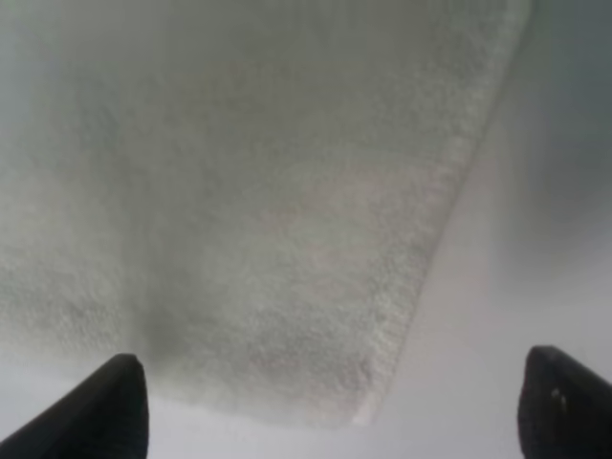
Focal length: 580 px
1. From where this photo was taken, how far away is the point at x=96, y=383? Roughly is fine.
~4 inches
2. i need the depth for the point at x=263, y=70
Roughly is fine.
~5 inches
3. Answer this for the image: the point at x=322, y=126 closer to the camera than the point at x=582, y=432?
nope
4. If I'm looking through this camera, how far away is the point at x=126, y=272? Roughly is fine.
~5 inches
5. Estimate, in the real 3D scene, the distance from the point at x=582, y=432 to the point at x=228, y=333. Roughly is fine.
~3 inches
6. How far does the point at x=592, y=276 lie from the point of view of this shot? Roughly is fine.
~5 inches
7. What distance separates the point at x=263, y=70 from the point at x=96, y=383? Roughly is fine.
~3 inches
